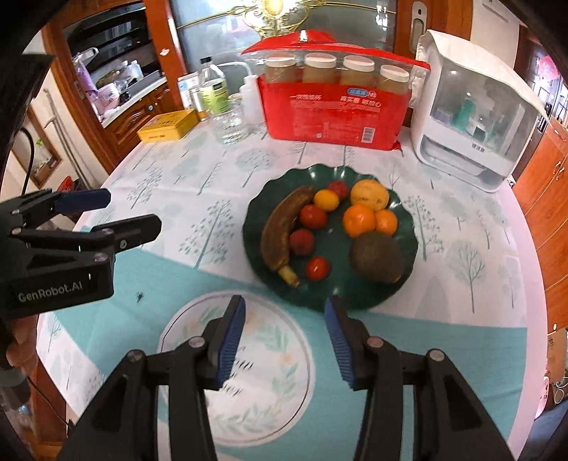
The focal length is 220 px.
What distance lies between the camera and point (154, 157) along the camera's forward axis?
46.1 cm

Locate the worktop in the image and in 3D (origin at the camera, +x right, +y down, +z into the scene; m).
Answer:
[461, 283], at (0.263, 0.059, 0.240)

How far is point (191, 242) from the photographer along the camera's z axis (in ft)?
1.022

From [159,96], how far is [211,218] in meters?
1.589

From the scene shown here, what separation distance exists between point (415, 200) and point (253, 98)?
41.2 centimetres

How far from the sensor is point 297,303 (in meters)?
0.229

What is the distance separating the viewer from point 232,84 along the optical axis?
1.493 ft

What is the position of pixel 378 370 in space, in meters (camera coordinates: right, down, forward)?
(0.032, 0.044, 0.060)

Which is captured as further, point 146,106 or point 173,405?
point 146,106

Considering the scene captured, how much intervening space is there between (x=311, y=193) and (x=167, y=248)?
23.9cm

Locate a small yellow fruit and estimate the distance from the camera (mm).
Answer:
(327,200), 292 mm

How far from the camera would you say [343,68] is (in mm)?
267

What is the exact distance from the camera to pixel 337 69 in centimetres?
27.1

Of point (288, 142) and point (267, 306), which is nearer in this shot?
point (267, 306)

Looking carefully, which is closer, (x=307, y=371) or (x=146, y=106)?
(x=307, y=371)

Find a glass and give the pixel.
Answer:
(231, 122)

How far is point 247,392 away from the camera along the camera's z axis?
202 mm

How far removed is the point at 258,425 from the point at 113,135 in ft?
5.070

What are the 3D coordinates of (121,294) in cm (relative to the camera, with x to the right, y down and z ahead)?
(-26.5, 8.2, 27.1)

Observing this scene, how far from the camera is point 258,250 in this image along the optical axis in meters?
0.268
